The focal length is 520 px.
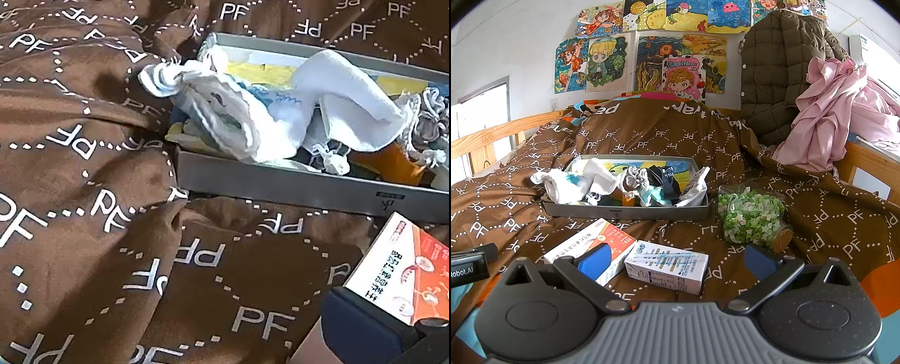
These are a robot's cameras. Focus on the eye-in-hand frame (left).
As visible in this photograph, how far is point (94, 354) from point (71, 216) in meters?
0.09

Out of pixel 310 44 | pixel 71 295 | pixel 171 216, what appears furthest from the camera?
pixel 310 44

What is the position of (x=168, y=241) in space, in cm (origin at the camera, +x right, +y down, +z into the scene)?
(-3.4, 3.6, 31.4)

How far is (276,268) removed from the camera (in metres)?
0.33

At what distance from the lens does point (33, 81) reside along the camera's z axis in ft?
1.13

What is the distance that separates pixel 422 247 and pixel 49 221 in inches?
8.84

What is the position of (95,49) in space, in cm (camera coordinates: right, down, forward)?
(-10.8, -11.3, 42.4)

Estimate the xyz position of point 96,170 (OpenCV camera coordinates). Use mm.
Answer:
(-87, -8, 349)

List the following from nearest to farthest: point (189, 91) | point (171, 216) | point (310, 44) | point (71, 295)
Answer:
point (71, 295) < point (171, 216) < point (189, 91) < point (310, 44)

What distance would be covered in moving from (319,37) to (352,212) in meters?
0.30

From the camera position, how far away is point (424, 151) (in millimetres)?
398

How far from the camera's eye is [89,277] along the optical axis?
0.28 metres

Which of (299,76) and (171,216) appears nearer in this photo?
(171,216)

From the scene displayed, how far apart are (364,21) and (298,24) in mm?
96

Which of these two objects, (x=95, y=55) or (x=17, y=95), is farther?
(x=95, y=55)

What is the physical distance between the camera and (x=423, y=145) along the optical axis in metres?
0.41

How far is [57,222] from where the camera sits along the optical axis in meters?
0.27

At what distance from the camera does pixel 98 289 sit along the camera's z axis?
268 mm

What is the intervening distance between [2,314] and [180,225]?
150 mm

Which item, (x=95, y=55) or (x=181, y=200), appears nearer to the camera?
(x=181, y=200)

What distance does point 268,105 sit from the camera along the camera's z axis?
43.8 cm

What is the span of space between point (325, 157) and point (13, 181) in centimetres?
22.7

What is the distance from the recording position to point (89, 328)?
24.1cm
